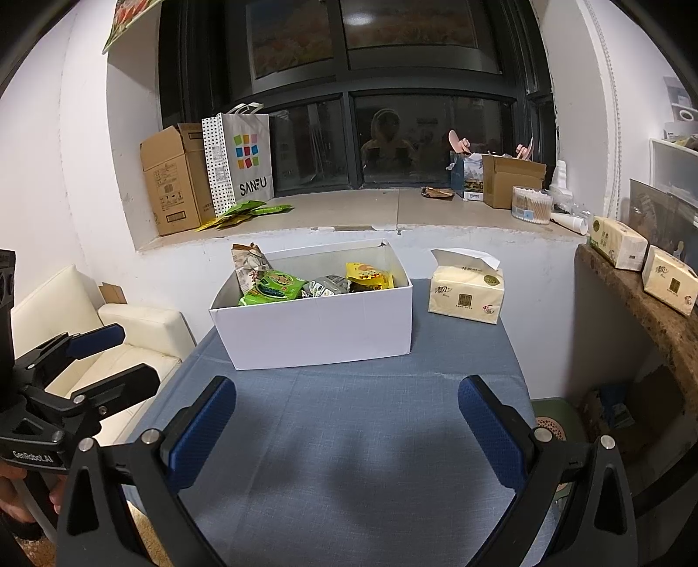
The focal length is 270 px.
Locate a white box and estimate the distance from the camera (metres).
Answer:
(323, 327), 0.366 metres

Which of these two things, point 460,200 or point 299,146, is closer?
point 460,200

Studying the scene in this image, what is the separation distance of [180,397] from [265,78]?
148.6cm

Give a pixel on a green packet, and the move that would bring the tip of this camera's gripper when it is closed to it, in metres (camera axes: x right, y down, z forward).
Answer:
(275, 286), offset (-0.115, -0.062, 0.305)

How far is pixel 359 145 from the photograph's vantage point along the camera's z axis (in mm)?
956

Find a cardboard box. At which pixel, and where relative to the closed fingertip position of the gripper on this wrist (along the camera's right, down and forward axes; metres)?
[175,179], offset (-0.587, -0.460, 0.596)

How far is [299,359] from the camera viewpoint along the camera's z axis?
39.5 centimetres

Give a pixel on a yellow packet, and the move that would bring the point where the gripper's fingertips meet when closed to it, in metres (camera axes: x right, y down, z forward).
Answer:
(369,275), offset (0.037, -0.076, 0.278)

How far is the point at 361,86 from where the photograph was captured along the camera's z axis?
2.583ft

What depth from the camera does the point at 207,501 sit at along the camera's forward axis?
8.45 inches

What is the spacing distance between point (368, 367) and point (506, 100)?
3.683 feet

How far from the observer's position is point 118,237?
29.37 inches

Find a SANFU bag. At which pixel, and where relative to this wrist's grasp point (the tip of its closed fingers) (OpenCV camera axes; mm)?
(244,157), offset (-380, -587, 742)

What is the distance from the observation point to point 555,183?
0.560 meters

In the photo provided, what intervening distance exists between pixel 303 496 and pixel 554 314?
722 mm

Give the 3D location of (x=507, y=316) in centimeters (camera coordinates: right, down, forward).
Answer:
(42.3, 4.0, 60.2)

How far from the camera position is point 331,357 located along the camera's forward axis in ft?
1.298

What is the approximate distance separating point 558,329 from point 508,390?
1.542 feet

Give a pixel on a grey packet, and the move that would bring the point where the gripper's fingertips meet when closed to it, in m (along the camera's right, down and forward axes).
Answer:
(325,286), offset (-0.030, -0.061, 0.299)

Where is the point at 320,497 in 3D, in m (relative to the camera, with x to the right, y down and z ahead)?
(-0.025, 0.207, 0.227)

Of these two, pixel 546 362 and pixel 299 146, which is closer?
pixel 546 362

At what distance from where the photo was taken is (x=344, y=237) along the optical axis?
1.944 feet

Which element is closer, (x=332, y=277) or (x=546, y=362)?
(x=332, y=277)
